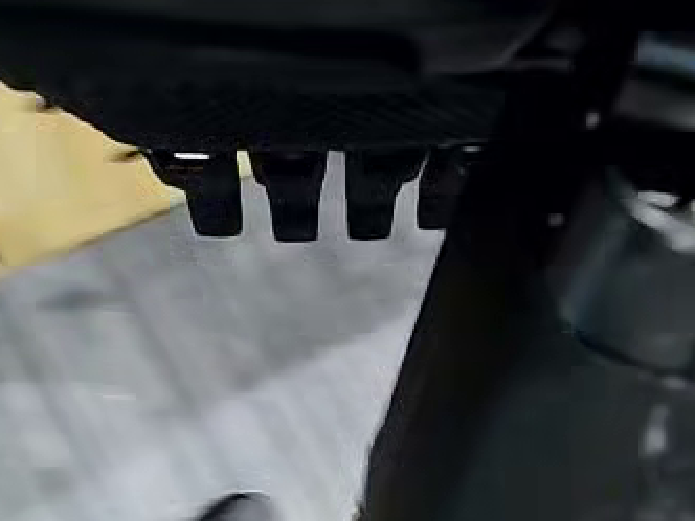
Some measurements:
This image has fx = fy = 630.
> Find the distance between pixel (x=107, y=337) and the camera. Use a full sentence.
The z-distance from the camera to pixel (x=107, y=337) is 64.6 centimetres.
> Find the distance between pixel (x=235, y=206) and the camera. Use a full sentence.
The z-distance from the camera to pixel (x=235, y=206) is 15.7 centimetres.
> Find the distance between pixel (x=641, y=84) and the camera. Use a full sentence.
The z-distance from the camera to pixel (x=641, y=84) is 5.2 centimetres.
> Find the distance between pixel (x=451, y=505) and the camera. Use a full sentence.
The z-distance from the camera to pixel (x=451, y=505) is 5.9 centimetres.
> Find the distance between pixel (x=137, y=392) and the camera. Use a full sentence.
The z-distance from the camera to pixel (x=137, y=392) is 63.2 centimetres.
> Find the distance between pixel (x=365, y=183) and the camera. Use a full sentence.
The z-distance from the camera to pixel (x=365, y=183) is 13.7 centimetres.
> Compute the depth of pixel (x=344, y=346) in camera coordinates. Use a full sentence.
The picture puts pixel (x=344, y=346) at a depth of 69.2 centimetres.
